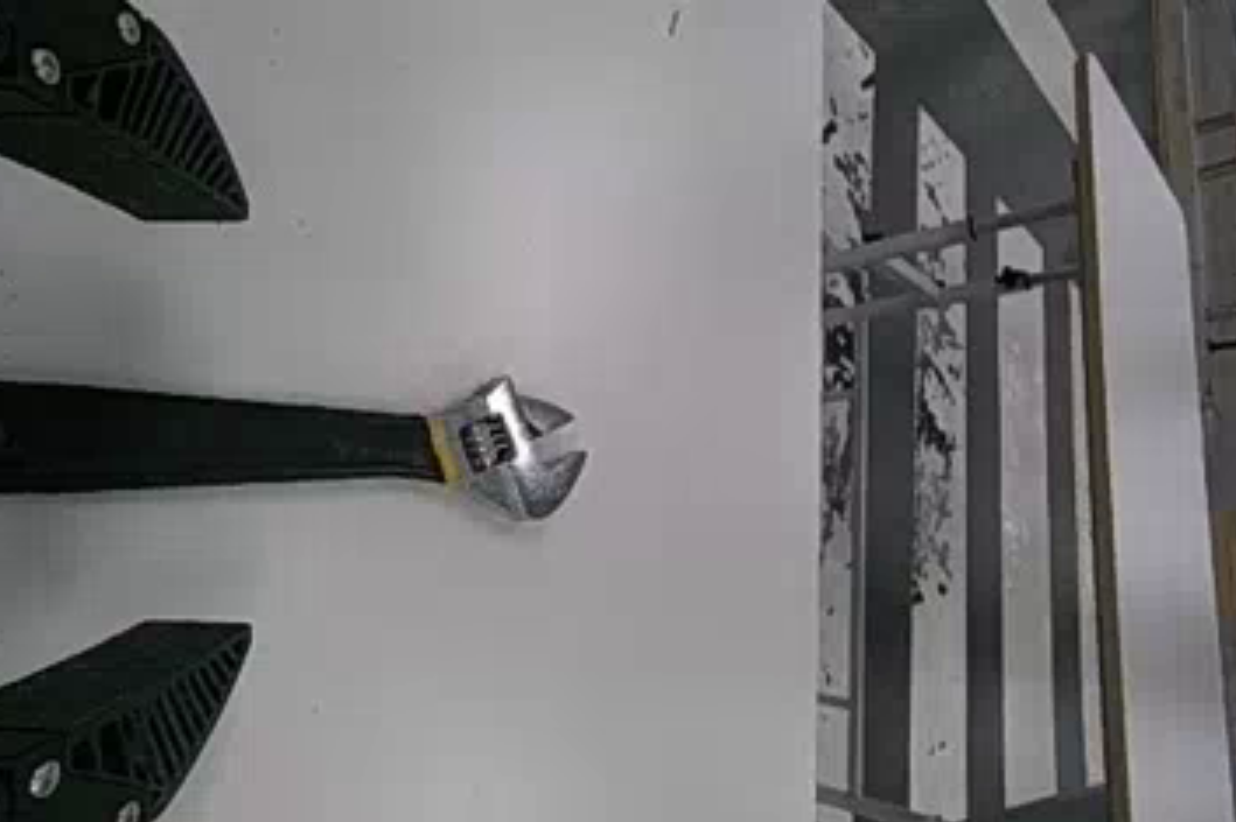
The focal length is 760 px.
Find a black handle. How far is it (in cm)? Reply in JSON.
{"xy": [8, 438], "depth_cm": 17.2}
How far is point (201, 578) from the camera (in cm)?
20.1
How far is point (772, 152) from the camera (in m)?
0.410
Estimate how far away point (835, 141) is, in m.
2.123
